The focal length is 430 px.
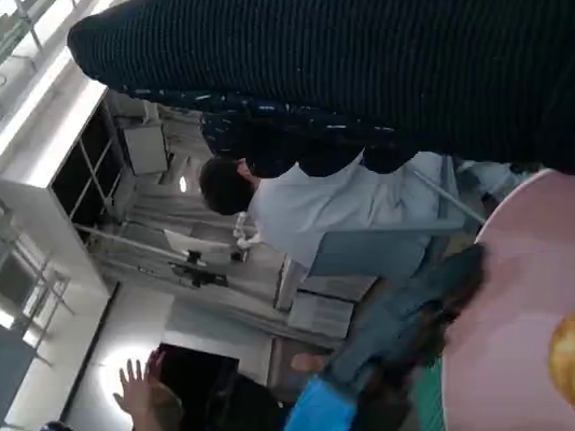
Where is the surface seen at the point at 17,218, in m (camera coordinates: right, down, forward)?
(-2.009, 0.024, 3.131)

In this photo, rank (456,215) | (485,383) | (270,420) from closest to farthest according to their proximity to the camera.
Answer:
(485,383) → (456,215) → (270,420)

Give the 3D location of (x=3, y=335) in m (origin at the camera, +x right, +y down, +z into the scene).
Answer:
(-1.802, 0.766, 2.662)

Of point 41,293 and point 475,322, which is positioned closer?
point 475,322

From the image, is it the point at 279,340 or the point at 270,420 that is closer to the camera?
the point at 270,420

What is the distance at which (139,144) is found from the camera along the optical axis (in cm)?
454.0

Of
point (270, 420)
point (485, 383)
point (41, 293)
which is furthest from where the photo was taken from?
point (41, 293)

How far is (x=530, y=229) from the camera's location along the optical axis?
28.2 cm

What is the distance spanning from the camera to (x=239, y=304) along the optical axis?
13.449ft

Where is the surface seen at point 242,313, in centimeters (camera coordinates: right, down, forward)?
(-42.3, 92.3, 406.5)

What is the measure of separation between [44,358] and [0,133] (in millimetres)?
2244

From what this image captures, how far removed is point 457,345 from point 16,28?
11.132 feet

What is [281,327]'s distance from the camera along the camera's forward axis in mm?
4028

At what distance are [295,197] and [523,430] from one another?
109.2 centimetres

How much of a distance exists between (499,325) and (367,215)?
1.03 meters

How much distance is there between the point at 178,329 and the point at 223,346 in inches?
18.54

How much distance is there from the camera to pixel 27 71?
111.44 inches

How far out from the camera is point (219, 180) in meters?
1.49

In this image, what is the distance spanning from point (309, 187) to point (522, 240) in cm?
105.0

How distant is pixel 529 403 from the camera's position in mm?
280

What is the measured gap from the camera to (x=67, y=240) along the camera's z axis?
333.1cm

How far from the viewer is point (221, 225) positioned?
15.568 ft

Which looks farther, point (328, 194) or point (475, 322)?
point (328, 194)
